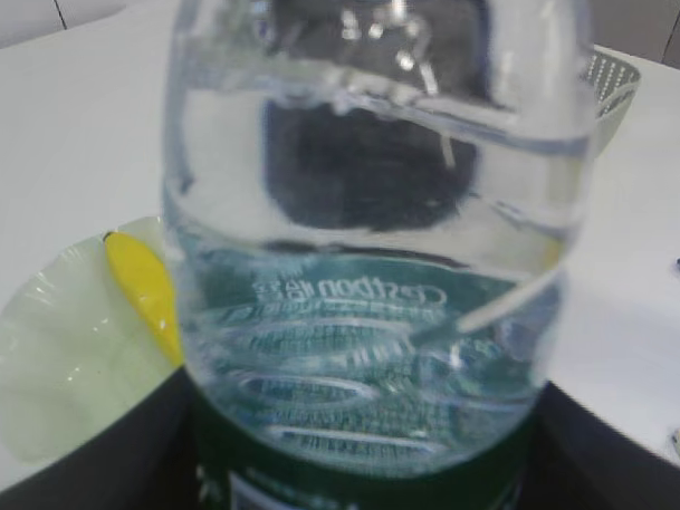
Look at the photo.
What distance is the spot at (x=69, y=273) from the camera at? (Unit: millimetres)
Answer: 413 millimetres
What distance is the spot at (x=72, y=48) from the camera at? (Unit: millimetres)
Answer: 820 millimetres
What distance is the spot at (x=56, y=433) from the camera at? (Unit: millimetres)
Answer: 339 millimetres
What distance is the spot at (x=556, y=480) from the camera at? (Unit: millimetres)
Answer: 80 millimetres
